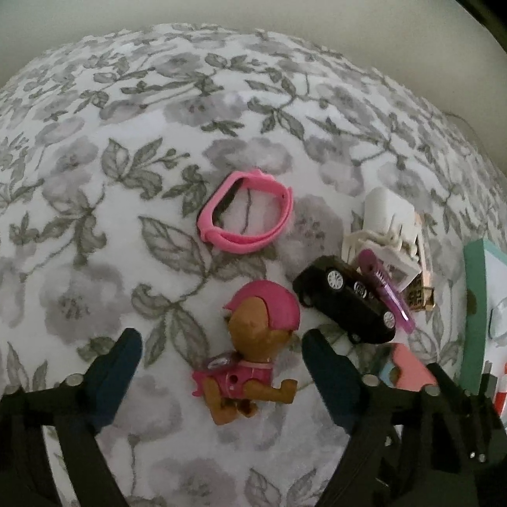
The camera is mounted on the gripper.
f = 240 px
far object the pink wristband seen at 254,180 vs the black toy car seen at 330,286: The pink wristband.
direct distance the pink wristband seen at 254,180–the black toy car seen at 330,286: 8.5 cm.
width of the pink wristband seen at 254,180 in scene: 4.6 cm.
